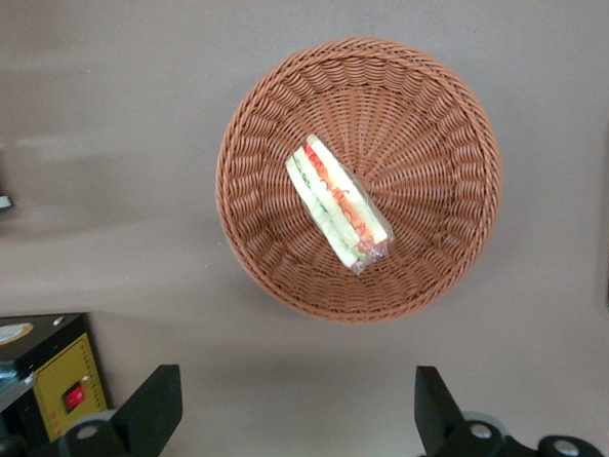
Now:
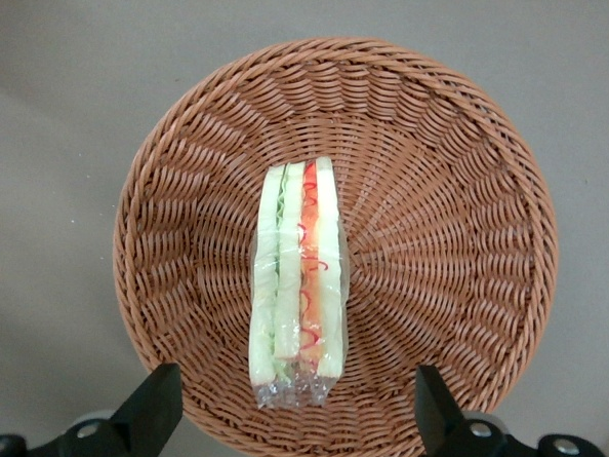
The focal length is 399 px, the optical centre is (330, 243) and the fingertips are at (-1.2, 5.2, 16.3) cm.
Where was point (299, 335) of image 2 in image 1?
[355, 231]
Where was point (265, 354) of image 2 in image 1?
[344, 250]
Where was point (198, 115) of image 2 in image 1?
[232, 163]
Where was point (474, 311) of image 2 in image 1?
[458, 193]
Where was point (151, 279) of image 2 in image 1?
[267, 264]
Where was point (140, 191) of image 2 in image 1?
[231, 221]
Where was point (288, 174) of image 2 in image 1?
[297, 158]
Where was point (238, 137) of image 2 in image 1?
[257, 159]
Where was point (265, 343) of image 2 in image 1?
[341, 246]
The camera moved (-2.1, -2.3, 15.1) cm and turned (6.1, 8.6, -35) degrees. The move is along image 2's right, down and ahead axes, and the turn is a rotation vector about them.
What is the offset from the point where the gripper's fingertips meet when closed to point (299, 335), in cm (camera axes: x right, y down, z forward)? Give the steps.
Match in image 1: (355, 231)
Lens distortion: small
Without the rotation = (355, 231) rotated by (-6.1, -8.6, 35) degrees = (288, 270)
Disparity in y = 270 - 335 = -65 px
Pixels from centre = 270 - 243 = 27 px
Depth = (focal length * move down - pixels from centre * move ahead) / disparity = (399 * (-2.3) - 27 * 15.1) / (-65) = (-917.7 - 407.7) / (-65) = -1325.4 / (-65) = 20.4 cm
Right of the camera = (x - centre x) * depth / focal length = (299 - 330) * 20.4 / 399 = -1.6 cm
Down from the camera = (y - centre y) * depth / focal length = (335 - 243) * 20.4 / 399 = 4.7 cm
Offset = (right, down, depth) - fingertips = (-1.6, 4.7, 20.4) - (-1.2, 5.2, 16.3) = (-0.4, -0.5, 4.1) cm
If I closed now, would that point be between the fingertips? no
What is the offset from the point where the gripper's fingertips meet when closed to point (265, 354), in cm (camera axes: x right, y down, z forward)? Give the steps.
Match in image 1: (344, 250)
Lens distortion: small
Without the rotation = (344, 250) rotated by (-6.1, -8.6, 35) degrees = (268, 279)
Disparity in y = 279 - 354 = -75 px
Pixels from centre = 279 - 243 = 36 px
Depth = (focal length * move down - pixels from centre * move ahead) / disparity = (399 * (-2.3) - 36 * 15.1) / (-75) = (-917.7 - 543.6) / (-75) = -1461.3 / (-75) = 19.5 cm
Right of the camera = (x - centre x) * depth / focal length = (265 - 330) * 19.5 / 399 = -3.2 cm
Down from the camera = (y - centre y) * depth / focal length = (354 - 243) * 19.5 / 399 = 5.4 cm
Offset = (right, down, depth) - fingertips = (-3.2, 5.4, 19.5) - (-1.2, 5.2, 16.3) = (-2.0, 0.2, 3.2) cm
If I closed now, would that point be between the fingertips? no
